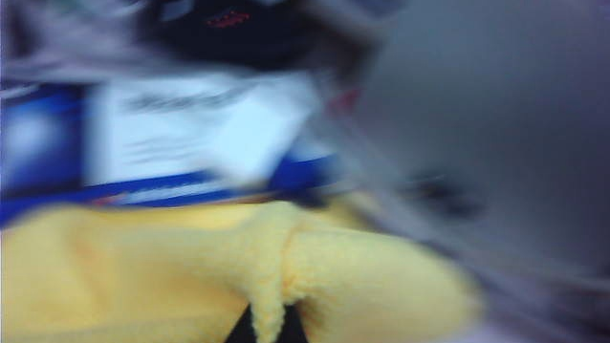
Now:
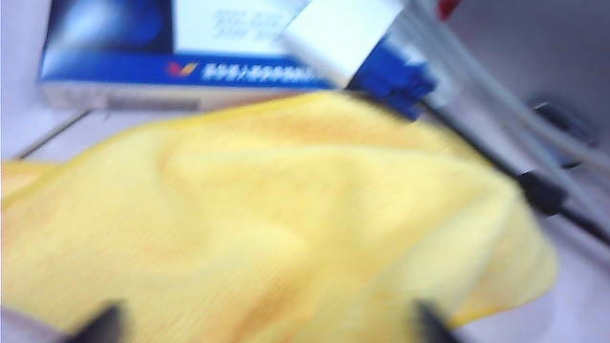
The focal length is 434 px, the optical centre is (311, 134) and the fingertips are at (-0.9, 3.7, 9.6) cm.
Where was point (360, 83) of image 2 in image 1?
[277, 183]
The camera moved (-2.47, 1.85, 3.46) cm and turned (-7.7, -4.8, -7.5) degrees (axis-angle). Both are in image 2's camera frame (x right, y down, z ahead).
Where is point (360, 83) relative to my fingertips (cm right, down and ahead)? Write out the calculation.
Match in image 1: (277, 183)
Lens distortion: small
Without the rotation = (277, 183) rotated by (7.7, 4.8, 7.5) degrees = (311, 122)
Parallax in x = 311 − 360 = -49 px
Pixels from centre = 311 − 311 = 0 px
Depth = (focal length × move right − pixels from centre × move ahead) / parallax = (434 × (-2.47) − 0 × 3.46) / (-49) = (-1071.98 − 0) / (-49) = -1071.98 / (-49) = 21.9 cm
Right of the camera = (x − centre x) × depth / focal length = (360 − 311) × 21.9 / 434 = 2.5 cm
Down from the camera = (y − centre y) × depth / focal length = (83 − 134) × 21.9 / 434 = -2.6 cm
Offset = (right, down, depth) − fingertips = (2.5, -2.6, 21.9) − (-0.9, 3.7, 9.6) = (3.4, -6.3, 12.3) cm
Would the fingertips close on that exact spot? no
